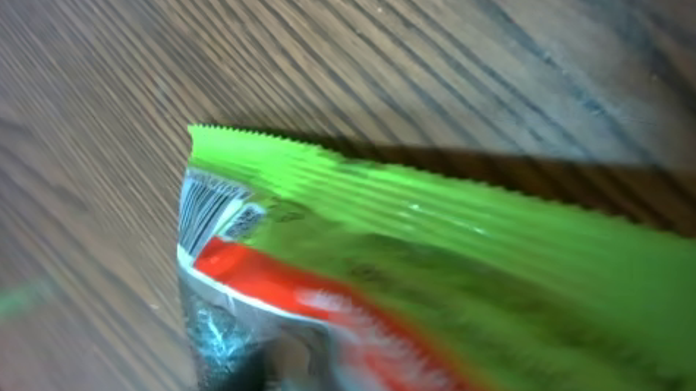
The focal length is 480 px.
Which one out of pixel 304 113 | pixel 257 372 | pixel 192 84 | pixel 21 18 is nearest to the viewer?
pixel 257 372

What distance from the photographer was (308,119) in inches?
4.96

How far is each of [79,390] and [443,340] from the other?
0.22m

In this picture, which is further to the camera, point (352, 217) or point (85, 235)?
point (85, 235)

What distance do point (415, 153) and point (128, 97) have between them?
0.360 feet

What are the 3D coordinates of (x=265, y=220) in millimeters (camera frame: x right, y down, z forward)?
(-20, 6, 120)

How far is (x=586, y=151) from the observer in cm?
9.0

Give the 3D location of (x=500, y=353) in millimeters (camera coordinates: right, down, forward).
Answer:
(28, 29, 85)

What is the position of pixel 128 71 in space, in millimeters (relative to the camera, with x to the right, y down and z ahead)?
(-74, -42, 164)

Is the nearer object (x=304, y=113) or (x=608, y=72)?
(x=608, y=72)

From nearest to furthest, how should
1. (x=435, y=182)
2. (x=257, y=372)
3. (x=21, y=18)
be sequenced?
(x=257, y=372)
(x=435, y=182)
(x=21, y=18)

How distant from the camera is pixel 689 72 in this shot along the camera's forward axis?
0.08 m

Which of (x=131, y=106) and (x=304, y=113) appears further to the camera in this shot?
(x=131, y=106)

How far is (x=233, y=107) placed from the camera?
0.14 metres

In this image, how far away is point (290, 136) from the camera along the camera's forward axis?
13.0 centimetres

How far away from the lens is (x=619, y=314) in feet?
0.28

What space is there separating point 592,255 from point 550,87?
34 mm

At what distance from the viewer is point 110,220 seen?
0.19 metres

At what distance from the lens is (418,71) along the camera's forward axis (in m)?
0.11

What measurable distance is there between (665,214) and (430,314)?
4.8 centimetres

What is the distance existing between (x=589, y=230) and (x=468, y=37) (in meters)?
0.05

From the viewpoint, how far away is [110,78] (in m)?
0.17

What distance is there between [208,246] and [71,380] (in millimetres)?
170
